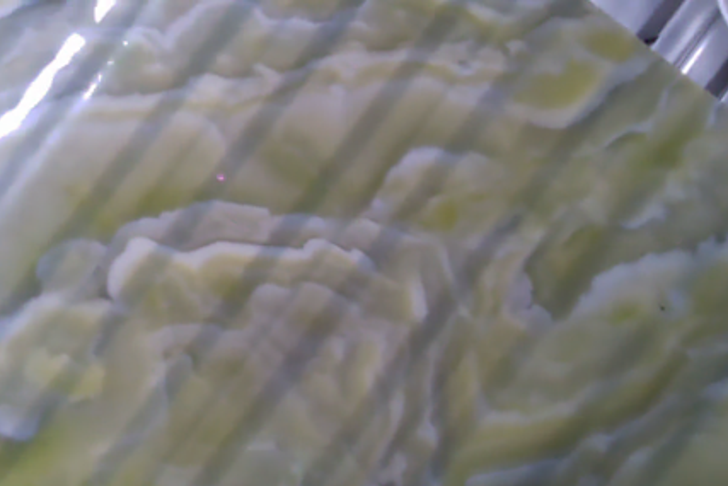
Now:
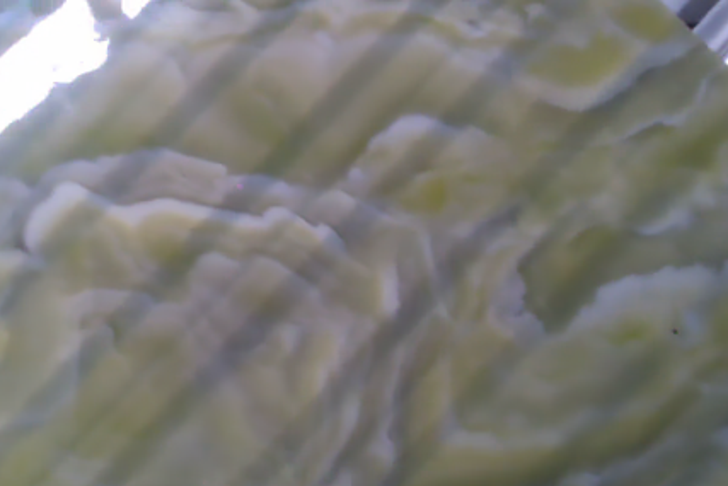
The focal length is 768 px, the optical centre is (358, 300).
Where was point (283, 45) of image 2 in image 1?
[305, 100]
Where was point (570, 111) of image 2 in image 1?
[553, 130]
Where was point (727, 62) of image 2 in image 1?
[683, 72]
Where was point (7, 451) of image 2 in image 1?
[115, 467]
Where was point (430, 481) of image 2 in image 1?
[470, 455]
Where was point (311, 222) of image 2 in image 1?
[345, 248]
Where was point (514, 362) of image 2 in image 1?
[529, 348]
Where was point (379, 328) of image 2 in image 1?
[412, 332]
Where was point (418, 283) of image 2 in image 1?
[441, 291]
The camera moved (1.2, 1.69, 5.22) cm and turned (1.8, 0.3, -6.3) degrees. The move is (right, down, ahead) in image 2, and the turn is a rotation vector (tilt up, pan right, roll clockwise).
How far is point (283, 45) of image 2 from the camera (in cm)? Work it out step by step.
Same point in image 1: (305, 100)
Lens distortion: small
Corrected for the turn = (305, 100) rotated by (-1.8, -0.3, 6.3) degrees = (322, 121)
Shift in y = 121 - 45 = 76 px
Pixels from centre = 121 - 300 = -179 px
Depth = (focal length · move down - pixels from centre · move ahead) / shift = (768 · 1.69 - (-179) · 5.22) / 76 = (1297.92 - (-934.38)) / 76 = 2232.3 / 76 = 29.4 cm
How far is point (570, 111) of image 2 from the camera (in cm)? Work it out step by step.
Same point in image 1: (553, 130)
Lens distortion: small
Corrected for the turn = (553, 130) rotated by (-1.8, -0.3, 6.3) degrees = (564, 177)
Shift in y = 177 - 111 = 66 px
Pixels from centre = 177 - 300 = -123 px
Depth = (focal length · move down - pixels from centre · move ahead) / shift = (768 · 1.69 - (-123) · 5.22) / 66 = (1297.92 - (-642.06)) / 66 = 1939.98 / 66 = 29.4 cm
